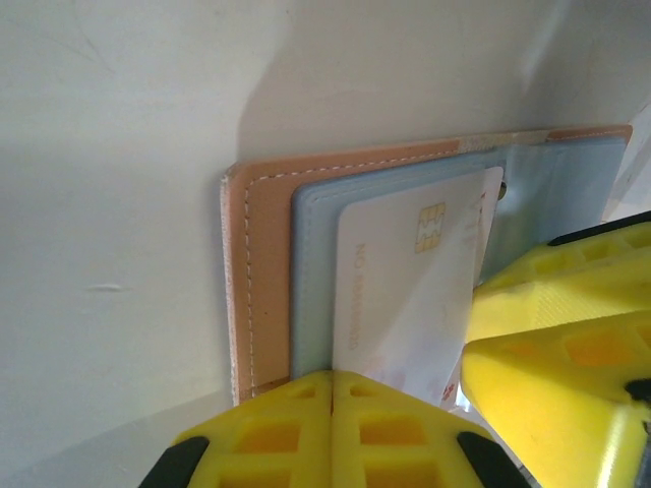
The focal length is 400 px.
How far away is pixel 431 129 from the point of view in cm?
9.2

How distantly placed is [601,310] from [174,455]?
0.350 feet

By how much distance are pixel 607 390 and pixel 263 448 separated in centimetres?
6.1

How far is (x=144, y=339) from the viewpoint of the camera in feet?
0.229

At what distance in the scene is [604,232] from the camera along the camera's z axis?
0.118 meters

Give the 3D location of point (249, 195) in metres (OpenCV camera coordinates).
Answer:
(-0.013, -0.008, 0.067)

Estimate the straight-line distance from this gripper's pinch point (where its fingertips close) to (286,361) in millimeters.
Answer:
16

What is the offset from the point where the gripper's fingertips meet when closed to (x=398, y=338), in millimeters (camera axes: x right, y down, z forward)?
(17, -10, 11)

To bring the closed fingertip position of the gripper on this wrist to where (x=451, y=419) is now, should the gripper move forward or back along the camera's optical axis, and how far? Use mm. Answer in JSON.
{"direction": "back", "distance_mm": 26}

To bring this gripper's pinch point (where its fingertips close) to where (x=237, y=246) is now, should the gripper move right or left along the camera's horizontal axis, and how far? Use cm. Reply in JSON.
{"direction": "left", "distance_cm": 1.7}

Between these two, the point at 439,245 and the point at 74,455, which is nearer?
the point at 74,455

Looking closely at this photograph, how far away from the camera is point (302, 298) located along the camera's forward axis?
3.11 inches

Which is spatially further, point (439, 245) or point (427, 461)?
point (439, 245)

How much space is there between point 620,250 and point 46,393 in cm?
13.5

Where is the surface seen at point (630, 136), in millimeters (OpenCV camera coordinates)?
(123, -43, 159)

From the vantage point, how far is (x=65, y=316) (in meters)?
0.061

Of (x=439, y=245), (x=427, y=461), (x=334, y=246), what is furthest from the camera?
(x=439, y=245)

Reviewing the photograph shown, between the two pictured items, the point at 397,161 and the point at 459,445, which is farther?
the point at 397,161

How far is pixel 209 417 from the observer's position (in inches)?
3.36

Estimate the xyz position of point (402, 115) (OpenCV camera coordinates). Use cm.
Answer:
(1.6, -2.7, 8.5)

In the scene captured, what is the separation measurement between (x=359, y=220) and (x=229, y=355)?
1.52 inches

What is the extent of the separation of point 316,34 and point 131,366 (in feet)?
0.217

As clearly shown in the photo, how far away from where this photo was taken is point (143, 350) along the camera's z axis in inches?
2.78

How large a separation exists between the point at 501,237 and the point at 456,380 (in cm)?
5.0

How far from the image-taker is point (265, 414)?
71mm

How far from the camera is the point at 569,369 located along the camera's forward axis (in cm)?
7.7

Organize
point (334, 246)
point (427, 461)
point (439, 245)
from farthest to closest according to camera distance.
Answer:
point (439, 245) > point (334, 246) > point (427, 461)
